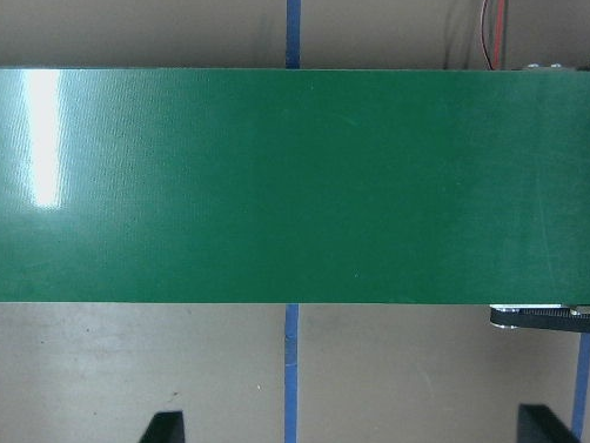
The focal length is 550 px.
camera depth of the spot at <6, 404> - 44.5 cm
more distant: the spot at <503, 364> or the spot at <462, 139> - the spot at <503, 364>
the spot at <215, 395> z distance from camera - 44.4 cm
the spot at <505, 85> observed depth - 32.9 cm
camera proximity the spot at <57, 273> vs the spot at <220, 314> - the spot at <57, 273>
